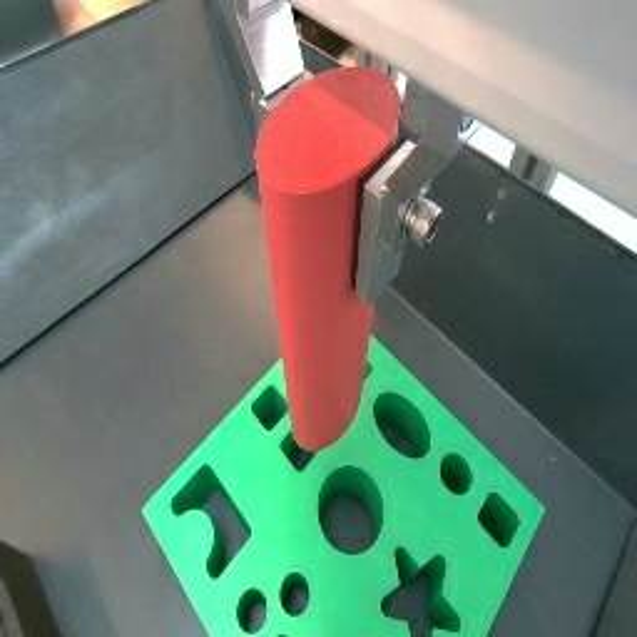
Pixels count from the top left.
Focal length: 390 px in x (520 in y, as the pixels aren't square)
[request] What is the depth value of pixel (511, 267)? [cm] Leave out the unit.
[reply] 37
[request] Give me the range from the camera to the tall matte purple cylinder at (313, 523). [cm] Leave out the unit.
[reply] No tall matte purple cylinder in view.
